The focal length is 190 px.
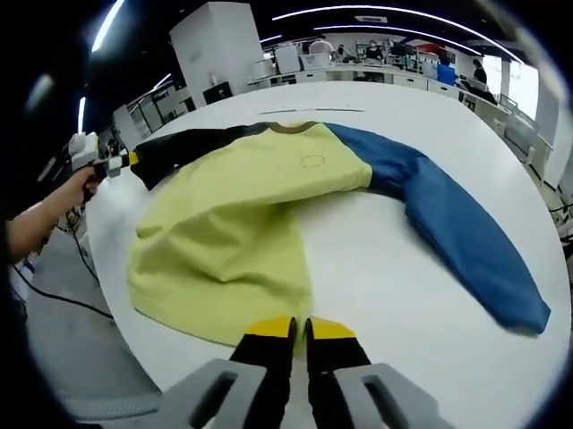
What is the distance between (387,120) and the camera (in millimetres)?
314

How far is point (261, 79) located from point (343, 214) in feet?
8.973

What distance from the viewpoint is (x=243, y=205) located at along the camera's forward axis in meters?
0.148

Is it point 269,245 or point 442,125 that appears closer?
point 269,245

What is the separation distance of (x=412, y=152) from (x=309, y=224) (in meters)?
0.180

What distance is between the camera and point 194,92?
2139mm

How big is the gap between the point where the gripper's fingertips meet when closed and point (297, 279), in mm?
23

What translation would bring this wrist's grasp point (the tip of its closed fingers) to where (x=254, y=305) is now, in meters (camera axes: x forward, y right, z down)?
(0.005, -0.043, 0.002)

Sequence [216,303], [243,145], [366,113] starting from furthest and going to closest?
[366,113], [243,145], [216,303]

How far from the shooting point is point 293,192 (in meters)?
0.160

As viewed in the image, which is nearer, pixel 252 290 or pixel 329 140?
pixel 252 290

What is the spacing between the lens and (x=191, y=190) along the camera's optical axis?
251 millimetres

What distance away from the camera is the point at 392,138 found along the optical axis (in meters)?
0.259

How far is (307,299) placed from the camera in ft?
0.417

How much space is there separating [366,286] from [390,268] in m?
0.025

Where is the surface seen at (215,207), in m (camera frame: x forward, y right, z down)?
(0.139, -0.064, -0.017)

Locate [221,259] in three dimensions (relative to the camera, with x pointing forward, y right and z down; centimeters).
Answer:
(15.2, -6.4, 2.6)

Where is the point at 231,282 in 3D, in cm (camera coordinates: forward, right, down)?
(14.8, -5.4, 4.5)

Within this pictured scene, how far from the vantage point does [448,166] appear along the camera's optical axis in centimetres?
19.4

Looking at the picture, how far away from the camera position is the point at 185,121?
853 millimetres

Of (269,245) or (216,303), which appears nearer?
(216,303)

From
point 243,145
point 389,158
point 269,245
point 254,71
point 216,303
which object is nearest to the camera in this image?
point 216,303

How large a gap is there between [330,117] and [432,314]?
39.7cm

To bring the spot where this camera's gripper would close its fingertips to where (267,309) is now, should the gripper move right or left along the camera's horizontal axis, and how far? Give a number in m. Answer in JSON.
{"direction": "left", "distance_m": 0.032}

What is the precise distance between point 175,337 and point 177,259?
72 millimetres

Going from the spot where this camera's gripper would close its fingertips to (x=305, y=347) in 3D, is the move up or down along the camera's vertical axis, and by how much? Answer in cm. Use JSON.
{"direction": "down", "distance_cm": 2.1}

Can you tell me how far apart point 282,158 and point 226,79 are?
2804mm
